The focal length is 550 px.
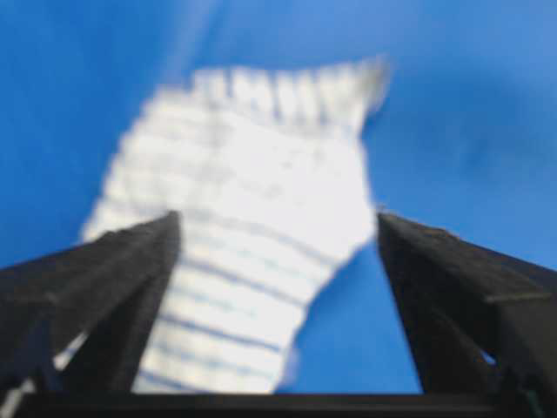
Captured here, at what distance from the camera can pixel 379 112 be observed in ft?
1.09

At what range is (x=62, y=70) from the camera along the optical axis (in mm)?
341

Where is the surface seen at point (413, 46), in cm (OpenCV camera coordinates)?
(9.4, -10.3, 35.8)

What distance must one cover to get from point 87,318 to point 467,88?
302 millimetres

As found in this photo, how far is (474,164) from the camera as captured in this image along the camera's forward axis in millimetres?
317

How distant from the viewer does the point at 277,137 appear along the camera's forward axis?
0.31 metres

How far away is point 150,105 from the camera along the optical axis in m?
0.32

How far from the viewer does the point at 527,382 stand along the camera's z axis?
0.09 metres

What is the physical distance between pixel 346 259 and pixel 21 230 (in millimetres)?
168

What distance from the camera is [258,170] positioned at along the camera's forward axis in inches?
11.61

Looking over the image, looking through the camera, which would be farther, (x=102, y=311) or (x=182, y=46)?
(x=182, y=46)

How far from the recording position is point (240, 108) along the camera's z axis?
1.049 ft

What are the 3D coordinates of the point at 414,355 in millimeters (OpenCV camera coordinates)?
(36, 37, 135)

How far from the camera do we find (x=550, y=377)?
8.5 centimetres

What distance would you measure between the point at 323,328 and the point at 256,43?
0.19m

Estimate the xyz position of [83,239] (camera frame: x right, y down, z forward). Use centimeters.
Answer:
(-9.5, 1.8, 28.5)

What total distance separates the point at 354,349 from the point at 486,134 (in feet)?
0.51

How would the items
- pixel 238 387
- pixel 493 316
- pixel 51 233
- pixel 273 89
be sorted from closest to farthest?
1. pixel 493 316
2. pixel 238 387
3. pixel 51 233
4. pixel 273 89

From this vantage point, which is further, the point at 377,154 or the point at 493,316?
the point at 377,154

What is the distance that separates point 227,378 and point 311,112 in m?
0.16

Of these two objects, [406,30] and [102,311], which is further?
[406,30]

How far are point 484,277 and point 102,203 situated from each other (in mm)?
227

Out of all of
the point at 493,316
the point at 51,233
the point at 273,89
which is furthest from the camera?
the point at 273,89
